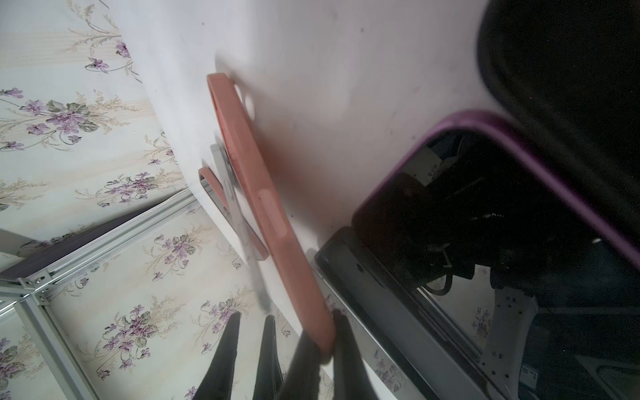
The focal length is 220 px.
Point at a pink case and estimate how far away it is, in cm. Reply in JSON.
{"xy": [256, 180], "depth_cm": 9.9}
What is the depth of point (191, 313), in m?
0.595
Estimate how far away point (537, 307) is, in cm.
6.5
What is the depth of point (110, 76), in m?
0.339
